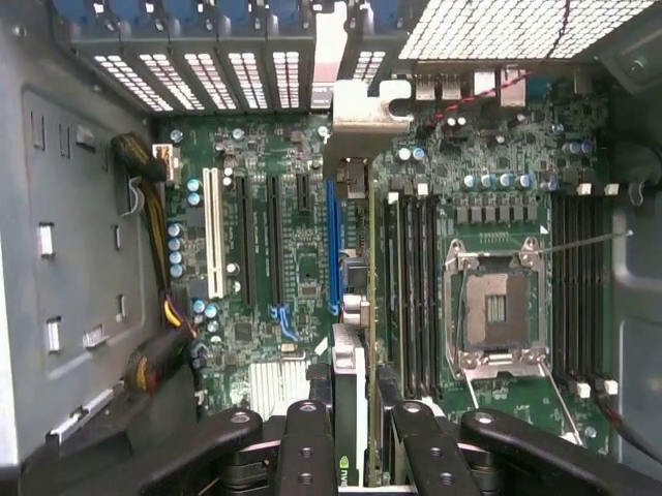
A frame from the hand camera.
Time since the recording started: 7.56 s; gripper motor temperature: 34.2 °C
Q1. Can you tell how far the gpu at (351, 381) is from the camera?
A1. About 133 mm.

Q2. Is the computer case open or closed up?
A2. The computer case is open, with its insides exposed.

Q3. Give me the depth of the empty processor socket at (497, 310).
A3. About 296 mm.

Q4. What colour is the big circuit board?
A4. The big circuit board is green.

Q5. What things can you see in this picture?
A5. I can see a circuit board with slots and a processor socket, a card held in a black gripper, bundled cables and a metal case.

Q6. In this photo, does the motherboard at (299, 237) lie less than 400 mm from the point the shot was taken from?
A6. Yes.

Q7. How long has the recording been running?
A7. The recording has been running for 7.56 s.

